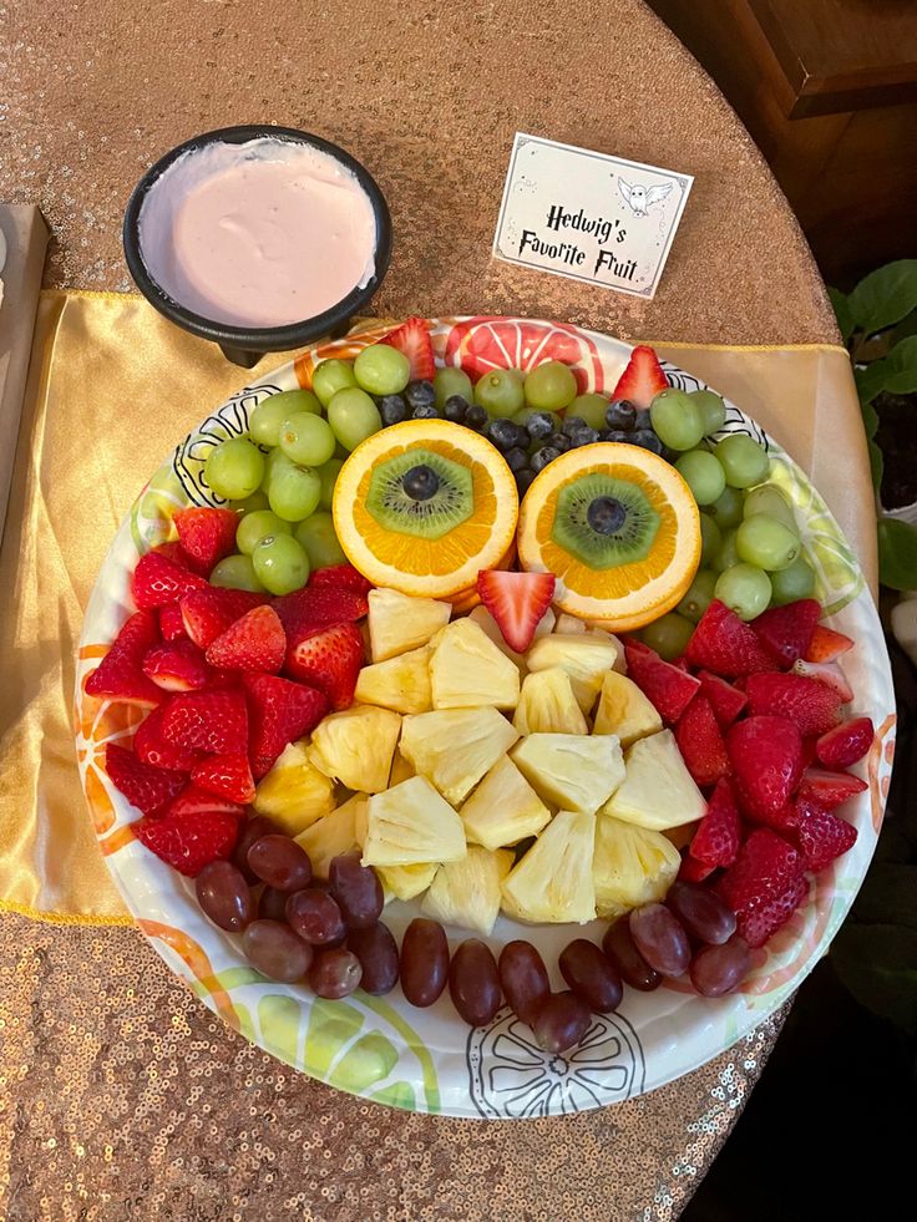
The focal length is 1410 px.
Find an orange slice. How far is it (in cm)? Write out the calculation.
Location: (612, 577)
Opposite edges: (550, 465), (674, 604)
Apparent size = √((674 − 550)² + (604 − 465)²) = 186 px
Physical size ≈ 7.9 cm
Depth = focal length × physical size ÷ apparent size = 1410 × 7.9 ÷ 186 = 59.9 cm
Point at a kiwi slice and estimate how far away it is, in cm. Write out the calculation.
Location: (420, 495)
Opposite edges: (368, 492), (474, 497)
Apparent size = √((474 − 368)² + (497 − 492)²) = 106 px
Physical size ≈ 4.5 cm
Depth = focal length × physical size ÷ apparent size = 1410 × 4.5 ÷ 106 = 59.9 cm
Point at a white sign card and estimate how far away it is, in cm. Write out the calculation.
Location: (588, 214)
Opposite edges: (503, 192), (673, 237)
Apparent size = √((673 − 503)² + (237 − 192)²) = 176 px
Physical size ≈ 8.2 cm
Depth = focal length × physical size ÷ apparent size = 1410 × 8.2 ÷ 176 = 65.7 cm
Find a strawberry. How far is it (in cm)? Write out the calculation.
Location: (190, 838)
Opposite edges: (137, 838), (237, 837)
Apparent size = √((237 − 137)² + (838 − 837)²) = 100 px
Physical size ≈ 3.9 cm
Depth = focal length × physical size ÷ apparent size = 1410 × 3.9 ÷ 100 = 55.0 cm
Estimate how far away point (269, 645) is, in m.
0.559
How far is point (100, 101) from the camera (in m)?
0.737
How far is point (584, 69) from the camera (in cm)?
75.0
